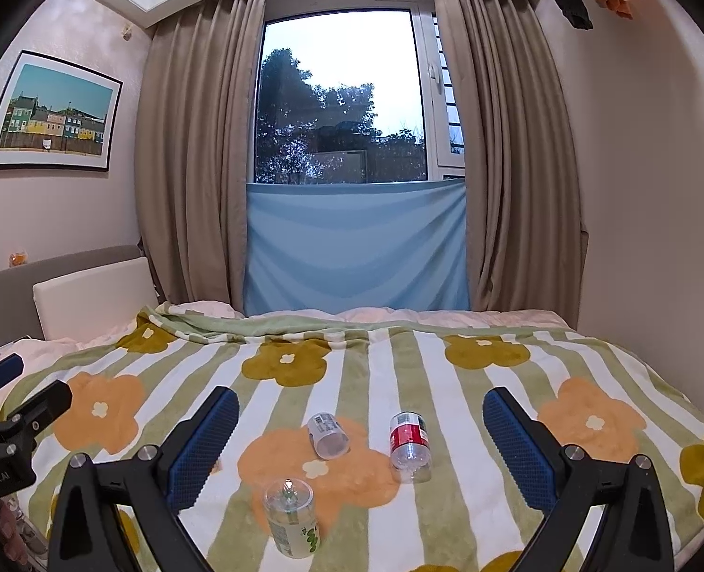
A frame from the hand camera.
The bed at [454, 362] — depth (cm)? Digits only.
68.7
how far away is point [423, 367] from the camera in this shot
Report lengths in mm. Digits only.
682
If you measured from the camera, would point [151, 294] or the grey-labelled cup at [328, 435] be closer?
grey-labelled cup at [328, 435]
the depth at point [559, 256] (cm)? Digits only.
112.0
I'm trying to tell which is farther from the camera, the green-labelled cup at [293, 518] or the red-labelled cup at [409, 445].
red-labelled cup
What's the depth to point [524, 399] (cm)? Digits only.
51.0
